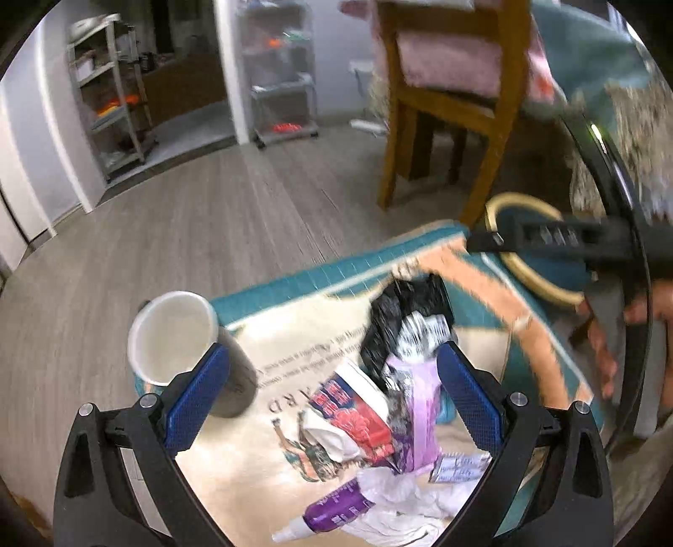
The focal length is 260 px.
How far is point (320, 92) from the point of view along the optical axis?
1300 mm

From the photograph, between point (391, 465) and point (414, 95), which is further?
point (414, 95)

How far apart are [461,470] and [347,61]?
5.886 ft

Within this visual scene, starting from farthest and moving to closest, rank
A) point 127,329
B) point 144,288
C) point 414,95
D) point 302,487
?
point 144,288 → point 127,329 → point 414,95 → point 302,487

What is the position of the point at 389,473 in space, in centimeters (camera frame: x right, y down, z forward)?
(4.0, 14.1, 14.2)

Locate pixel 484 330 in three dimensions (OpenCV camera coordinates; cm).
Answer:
(18.5, 6.7, 27.5)

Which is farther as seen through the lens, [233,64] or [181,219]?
[233,64]

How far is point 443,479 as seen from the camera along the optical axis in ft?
0.56

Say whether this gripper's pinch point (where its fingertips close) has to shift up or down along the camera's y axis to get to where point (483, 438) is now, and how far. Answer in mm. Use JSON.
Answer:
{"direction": "down", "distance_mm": 19}

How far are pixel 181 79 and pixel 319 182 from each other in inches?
108.36

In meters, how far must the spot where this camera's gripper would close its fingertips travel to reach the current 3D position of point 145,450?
0.10

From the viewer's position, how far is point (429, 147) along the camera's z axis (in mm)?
849

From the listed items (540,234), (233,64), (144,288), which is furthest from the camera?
(233,64)

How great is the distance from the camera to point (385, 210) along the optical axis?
826 mm

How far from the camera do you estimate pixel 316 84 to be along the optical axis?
4.088ft

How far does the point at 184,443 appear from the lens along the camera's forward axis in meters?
0.06

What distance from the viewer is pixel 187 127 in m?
1.92

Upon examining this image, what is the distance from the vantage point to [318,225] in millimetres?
782

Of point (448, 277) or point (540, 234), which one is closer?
point (540, 234)

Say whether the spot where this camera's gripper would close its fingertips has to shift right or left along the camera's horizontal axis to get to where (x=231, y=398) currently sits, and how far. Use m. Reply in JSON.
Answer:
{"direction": "left", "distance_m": 0.090}

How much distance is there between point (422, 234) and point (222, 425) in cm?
36.9

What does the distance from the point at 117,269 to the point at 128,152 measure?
1.41m

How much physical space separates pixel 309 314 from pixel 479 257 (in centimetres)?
25.9

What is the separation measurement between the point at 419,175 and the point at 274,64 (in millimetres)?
1006

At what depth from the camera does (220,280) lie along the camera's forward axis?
2.145 ft

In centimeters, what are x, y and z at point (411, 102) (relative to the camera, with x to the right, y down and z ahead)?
(19.3, -43.1, 52.1)

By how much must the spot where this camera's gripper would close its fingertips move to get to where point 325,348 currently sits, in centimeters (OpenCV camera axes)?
(-0.9, 4.5, 14.4)
